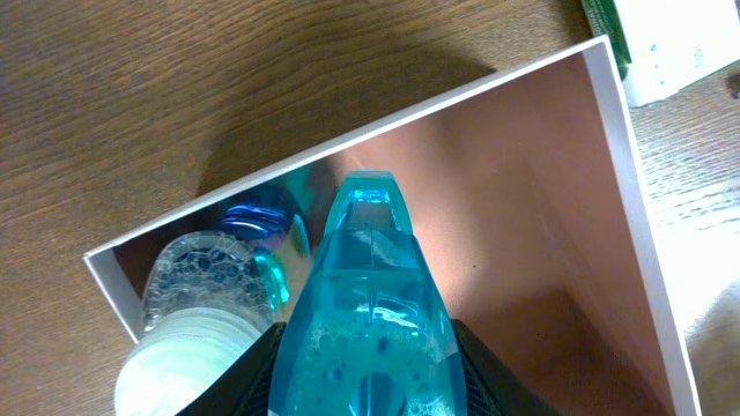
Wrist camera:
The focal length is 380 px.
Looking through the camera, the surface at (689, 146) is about 22.2 cm away.
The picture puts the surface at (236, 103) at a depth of 20.9 cm.
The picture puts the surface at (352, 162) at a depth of 21.6 cm.
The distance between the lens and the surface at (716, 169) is 22.5 cm.
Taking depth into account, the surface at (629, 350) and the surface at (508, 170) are 11.1 cm apart.
